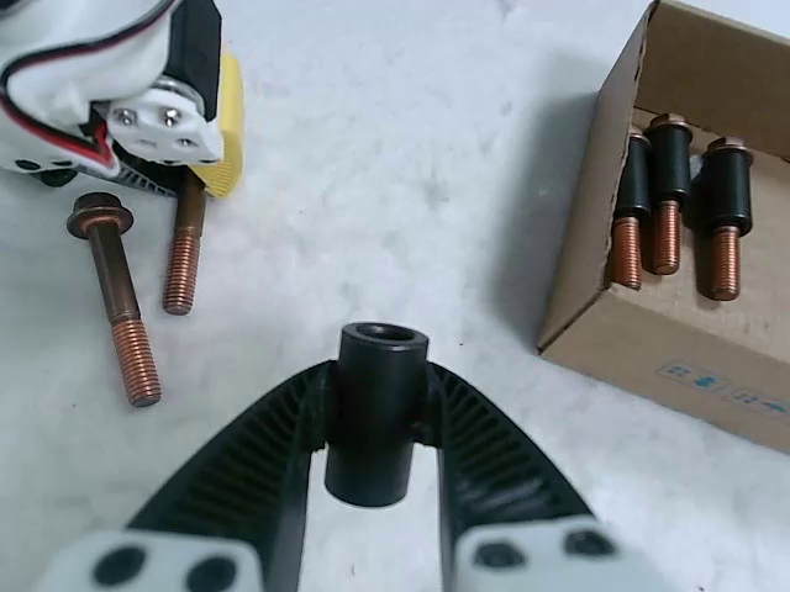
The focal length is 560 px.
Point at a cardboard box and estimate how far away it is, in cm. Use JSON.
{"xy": [709, 358], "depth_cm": 15.2}
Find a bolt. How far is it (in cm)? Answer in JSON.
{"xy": [100, 218], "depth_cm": 18.7}
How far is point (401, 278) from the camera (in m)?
0.213
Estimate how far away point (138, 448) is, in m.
0.173
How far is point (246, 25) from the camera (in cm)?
27.4
